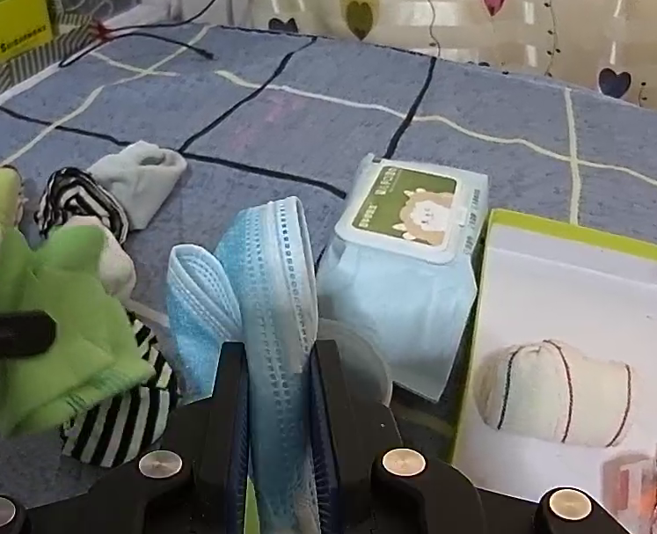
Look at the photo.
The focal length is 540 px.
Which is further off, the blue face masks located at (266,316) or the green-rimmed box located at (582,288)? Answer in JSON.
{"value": "green-rimmed box"}

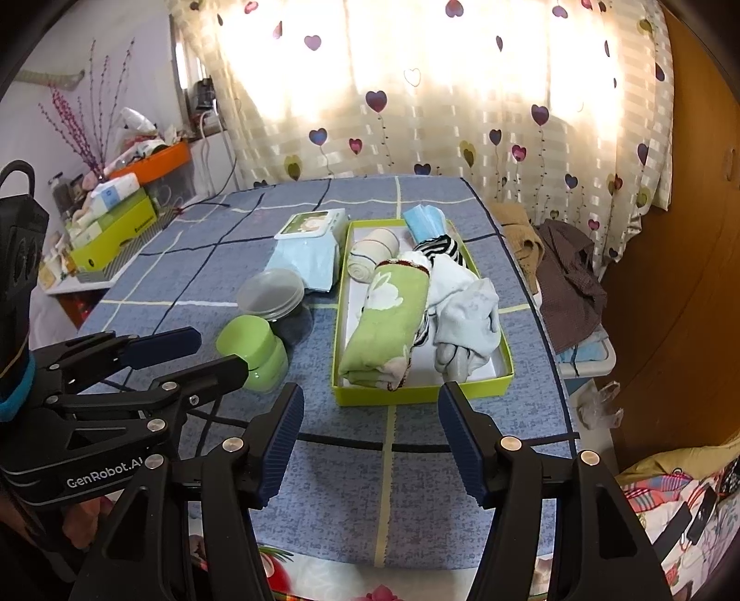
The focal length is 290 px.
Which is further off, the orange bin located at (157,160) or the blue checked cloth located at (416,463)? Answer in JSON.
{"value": "orange bin"}

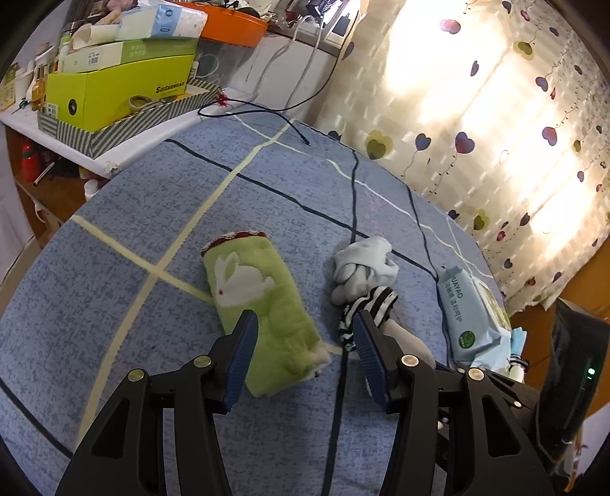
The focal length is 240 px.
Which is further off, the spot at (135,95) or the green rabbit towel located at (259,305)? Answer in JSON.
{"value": "spot at (135,95)"}

